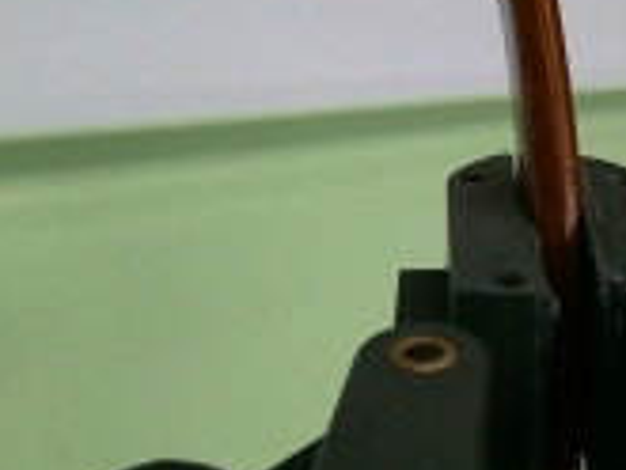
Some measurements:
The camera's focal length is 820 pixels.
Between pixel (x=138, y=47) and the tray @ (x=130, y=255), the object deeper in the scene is pixel (x=138, y=47).
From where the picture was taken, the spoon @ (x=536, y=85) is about 8.7 cm away.
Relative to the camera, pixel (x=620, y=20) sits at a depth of 39.5 cm.
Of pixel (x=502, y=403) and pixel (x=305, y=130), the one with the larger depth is pixel (x=305, y=130).
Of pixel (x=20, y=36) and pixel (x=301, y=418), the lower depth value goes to pixel (x=301, y=418).
